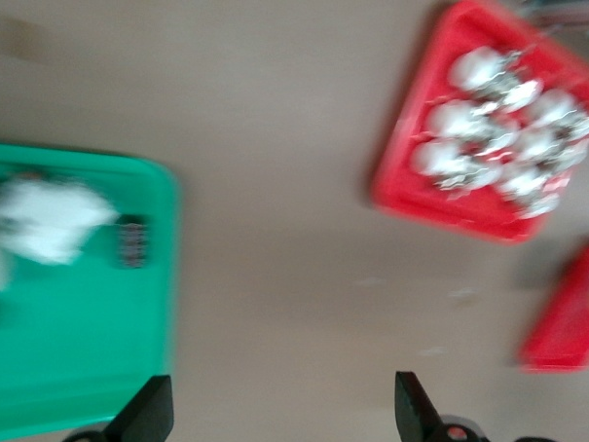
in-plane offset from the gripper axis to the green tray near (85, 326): 0.249 metres to the left; 0.063 metres down
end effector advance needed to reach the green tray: 0.263 metres
